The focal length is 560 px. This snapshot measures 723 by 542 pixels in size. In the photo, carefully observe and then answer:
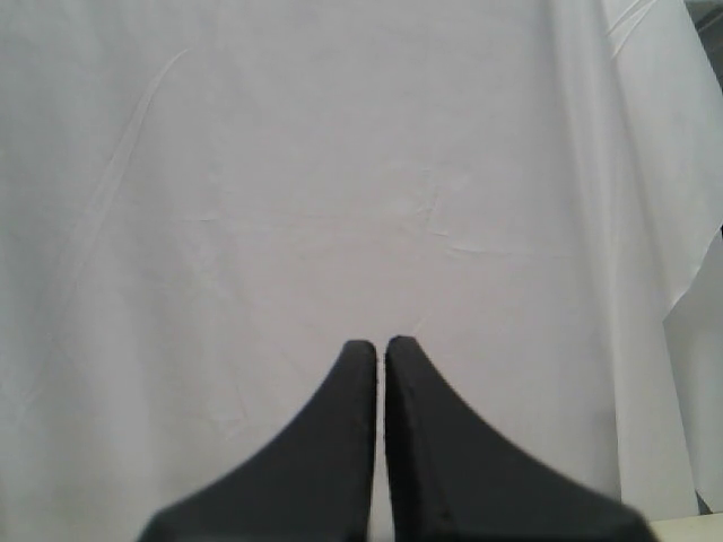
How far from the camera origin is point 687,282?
0.720 m

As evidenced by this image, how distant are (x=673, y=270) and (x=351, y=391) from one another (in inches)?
29.68

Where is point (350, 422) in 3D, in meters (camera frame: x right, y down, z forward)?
(-0.002, 0.025, 0.081)

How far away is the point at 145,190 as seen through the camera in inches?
30.04

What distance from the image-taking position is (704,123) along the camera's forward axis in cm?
69.4

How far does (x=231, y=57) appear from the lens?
0.773 m

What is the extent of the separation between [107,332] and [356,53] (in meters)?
0.507

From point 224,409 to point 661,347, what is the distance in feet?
1.864

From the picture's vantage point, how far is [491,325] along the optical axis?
2.488ft

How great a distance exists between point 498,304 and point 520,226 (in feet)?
0.368

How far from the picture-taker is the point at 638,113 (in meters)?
0.730

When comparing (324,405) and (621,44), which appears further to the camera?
(621,44)

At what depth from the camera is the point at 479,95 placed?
0.781 meters

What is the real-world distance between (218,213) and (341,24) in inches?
12.38

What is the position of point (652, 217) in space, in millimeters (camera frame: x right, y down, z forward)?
(382, -43, 737)

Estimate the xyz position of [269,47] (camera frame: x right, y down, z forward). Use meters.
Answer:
(-0.127, -0.280, 0.775)

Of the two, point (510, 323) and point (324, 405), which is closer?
point (324, 405)

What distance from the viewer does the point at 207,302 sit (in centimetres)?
75.2

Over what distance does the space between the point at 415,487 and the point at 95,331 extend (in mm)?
770

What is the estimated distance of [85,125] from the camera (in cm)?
76.5
